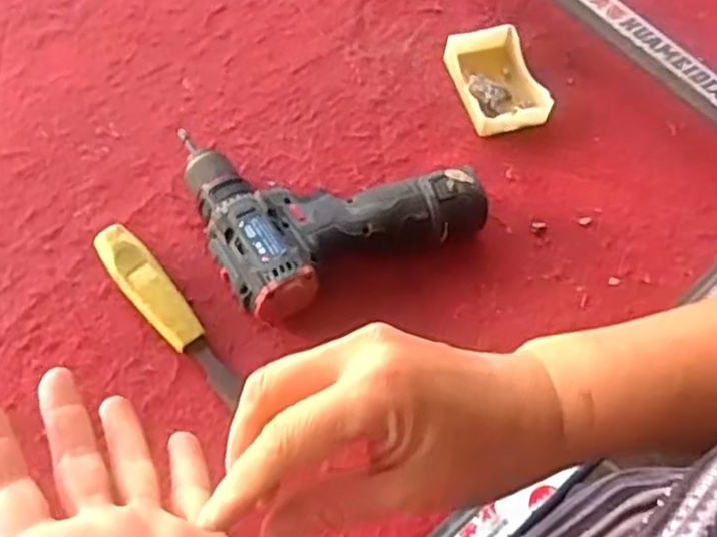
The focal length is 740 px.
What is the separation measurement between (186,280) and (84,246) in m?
0.09

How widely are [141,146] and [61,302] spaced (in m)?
0.15

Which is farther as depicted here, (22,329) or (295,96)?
(295,96)

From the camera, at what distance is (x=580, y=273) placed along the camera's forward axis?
0.59 meters

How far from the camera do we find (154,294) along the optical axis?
0.54m

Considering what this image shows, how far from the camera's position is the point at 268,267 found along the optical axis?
512mm

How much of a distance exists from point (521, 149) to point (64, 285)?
392 millimetres

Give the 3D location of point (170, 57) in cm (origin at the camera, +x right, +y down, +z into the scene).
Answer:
(-17.1, -19.2, 67.0)

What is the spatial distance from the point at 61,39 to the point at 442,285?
0.42m

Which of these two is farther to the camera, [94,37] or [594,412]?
[94,37]

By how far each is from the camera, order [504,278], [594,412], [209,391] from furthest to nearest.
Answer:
[504,278]
[209,391]
[594,412]

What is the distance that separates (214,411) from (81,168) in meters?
0.24

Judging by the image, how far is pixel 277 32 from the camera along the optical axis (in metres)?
0.69

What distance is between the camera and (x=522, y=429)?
0.909 ft

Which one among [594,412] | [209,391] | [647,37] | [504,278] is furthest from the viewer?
[647,37]

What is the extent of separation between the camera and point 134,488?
0.998ft

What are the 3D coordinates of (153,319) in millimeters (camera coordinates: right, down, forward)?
(-148, 37, 534)

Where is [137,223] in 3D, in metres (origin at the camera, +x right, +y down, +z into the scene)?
(-0.176, -0.036, 0.586)

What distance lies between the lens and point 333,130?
0.64 meters

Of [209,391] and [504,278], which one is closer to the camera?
[209,391]

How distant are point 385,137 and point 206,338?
234mm

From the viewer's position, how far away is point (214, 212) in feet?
1.77

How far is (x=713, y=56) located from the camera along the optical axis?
0.72 m
